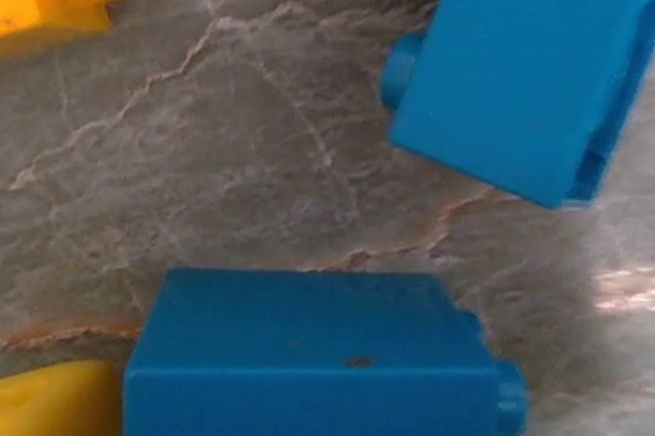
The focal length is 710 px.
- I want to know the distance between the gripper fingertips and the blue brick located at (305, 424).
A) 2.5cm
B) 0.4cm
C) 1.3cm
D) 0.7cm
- A
